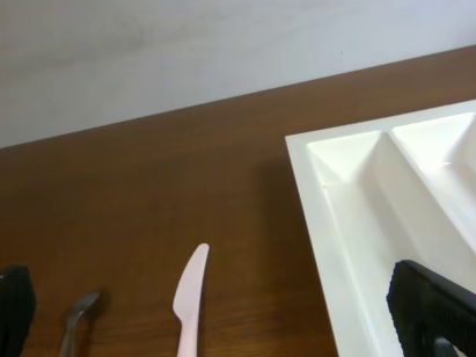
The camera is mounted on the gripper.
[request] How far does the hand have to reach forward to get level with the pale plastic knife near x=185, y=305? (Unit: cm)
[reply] 13.7 cm in the pointing direction.
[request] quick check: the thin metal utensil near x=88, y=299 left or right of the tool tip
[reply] Pretty sure it's left.
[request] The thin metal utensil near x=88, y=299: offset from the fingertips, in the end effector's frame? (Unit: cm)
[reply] In the end effector's frame, the offset from the fingertips to the thin metal utensil near x=88, y=299 is 10.5 cm left, 17.7 cm down and 15.4 cm forward.
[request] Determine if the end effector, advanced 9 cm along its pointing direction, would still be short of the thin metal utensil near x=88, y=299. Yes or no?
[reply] yes
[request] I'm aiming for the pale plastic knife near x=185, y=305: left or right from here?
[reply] Hmm, left.
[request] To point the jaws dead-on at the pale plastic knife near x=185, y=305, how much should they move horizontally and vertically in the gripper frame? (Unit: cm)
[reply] The gripper should go 2.2 cm left and 16.4 cm down.
